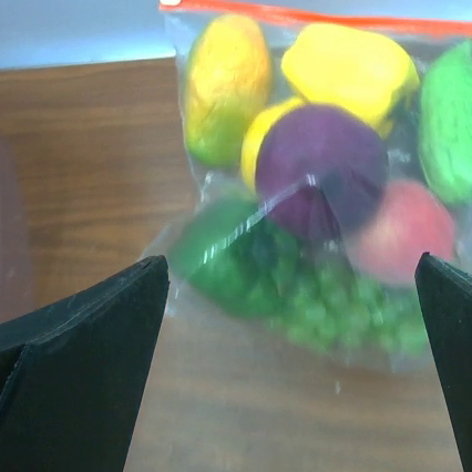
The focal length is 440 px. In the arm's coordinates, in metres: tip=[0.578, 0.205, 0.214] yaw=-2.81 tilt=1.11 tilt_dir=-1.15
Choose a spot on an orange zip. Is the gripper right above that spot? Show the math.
Orange zip: at (267, 12)
Where the gripper would land: (328, 288)
Error right in the picture: about -0.042 m
Error up in the picture: about 0.202 m
Picture right, in the arm's axes = (cos(yaw), sin(yaw)) = (cos(-2.81), sin(-2.81)) = (-0.946, -0.326)
Picture up, in the arm's axes = (-sin(yaw), cos(yaw)) = (0.326, -0.946)
Move = error right * picture right + error up * picture up = -0.042 * (-0.946, -0.326) + 0.202 * (0.326, -0.946) = (0.106, -0.177) m
Goal = tip + move = (0.578, 0.205) + (0.106, -0.177) = (0.684, 0.028) m
Length of the move = sqrt(0.106^2 + (-0.177)^2) = 0.206 m
Lined up (within 0.02 m)? 0.206 >= 0.02, so no
